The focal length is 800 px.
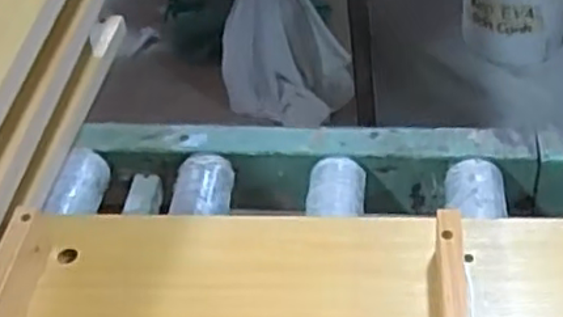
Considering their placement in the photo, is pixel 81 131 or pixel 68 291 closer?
pixel 68 291

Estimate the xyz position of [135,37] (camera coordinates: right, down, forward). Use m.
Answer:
(-0.365, -0.303, 1.995)

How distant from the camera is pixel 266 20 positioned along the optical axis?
5.320ft

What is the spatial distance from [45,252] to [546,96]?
4.951ft

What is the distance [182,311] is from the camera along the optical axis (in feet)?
2.279

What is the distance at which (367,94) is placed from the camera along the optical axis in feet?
5.286

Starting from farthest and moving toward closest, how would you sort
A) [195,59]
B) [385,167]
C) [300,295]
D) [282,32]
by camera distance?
[195,59], [282,32], [385,167], [300,295]

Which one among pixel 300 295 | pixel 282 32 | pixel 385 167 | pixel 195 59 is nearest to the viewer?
pixel 300 295

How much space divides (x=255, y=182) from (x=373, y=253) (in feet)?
0.740

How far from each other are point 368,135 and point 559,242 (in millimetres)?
252

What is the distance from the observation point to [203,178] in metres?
0.885

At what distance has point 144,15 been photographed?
78.92 inches

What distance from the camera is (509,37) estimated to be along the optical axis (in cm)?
201.3

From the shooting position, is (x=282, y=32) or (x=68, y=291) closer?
(x=68, y=291)

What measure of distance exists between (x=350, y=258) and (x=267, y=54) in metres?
0.972

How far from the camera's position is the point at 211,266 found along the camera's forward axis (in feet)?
2.412

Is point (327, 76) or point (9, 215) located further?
point (327, 76)

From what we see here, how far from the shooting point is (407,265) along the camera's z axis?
0.728 metres

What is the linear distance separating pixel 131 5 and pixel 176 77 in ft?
0.715

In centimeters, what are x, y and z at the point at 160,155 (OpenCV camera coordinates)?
(-13.9, -0.4, 91.6)

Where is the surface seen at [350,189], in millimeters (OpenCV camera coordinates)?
(73, 32, 842)

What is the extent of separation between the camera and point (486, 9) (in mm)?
1939

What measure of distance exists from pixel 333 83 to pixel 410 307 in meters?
1.115
